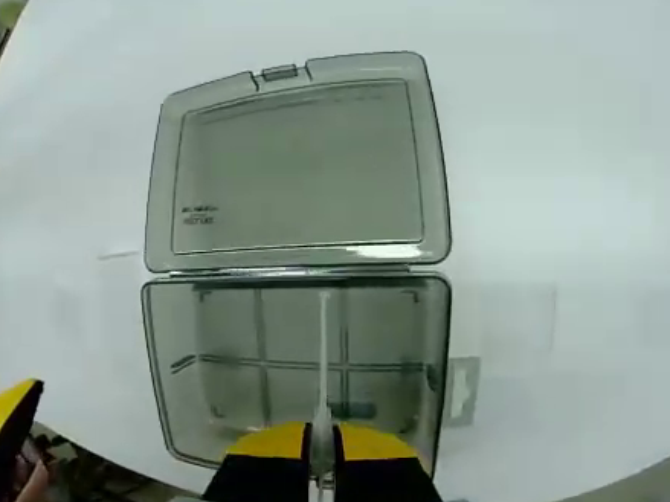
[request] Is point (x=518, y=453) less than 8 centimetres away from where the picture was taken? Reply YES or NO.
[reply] NO
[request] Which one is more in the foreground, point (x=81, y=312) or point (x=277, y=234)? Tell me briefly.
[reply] It's point (x=277, y=234).
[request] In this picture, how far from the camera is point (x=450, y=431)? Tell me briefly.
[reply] It's roughly 17.4 centimetres from the lens.
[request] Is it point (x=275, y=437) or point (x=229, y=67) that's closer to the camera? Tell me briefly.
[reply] It looks like point (x=275, y=437) is nearer.
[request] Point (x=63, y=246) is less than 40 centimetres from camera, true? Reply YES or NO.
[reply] YES
